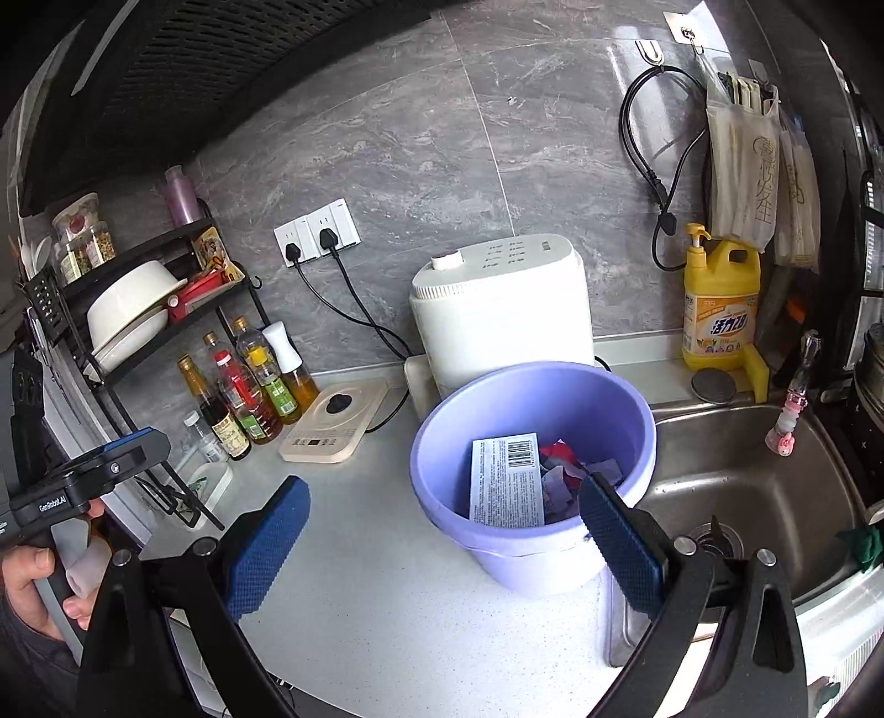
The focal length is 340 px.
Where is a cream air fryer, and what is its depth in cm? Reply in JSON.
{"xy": [501, 302], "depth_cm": 31.9}
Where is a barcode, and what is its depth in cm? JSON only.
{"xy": [520, 454], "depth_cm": 30.2}
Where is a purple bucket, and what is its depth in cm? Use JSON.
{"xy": [581, 405], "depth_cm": 31.2}
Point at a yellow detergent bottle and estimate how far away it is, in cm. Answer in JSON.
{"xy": [722, 280], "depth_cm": 35.8}
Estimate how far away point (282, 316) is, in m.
0.692
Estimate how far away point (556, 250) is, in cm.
33.9
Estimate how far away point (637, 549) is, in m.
0.064
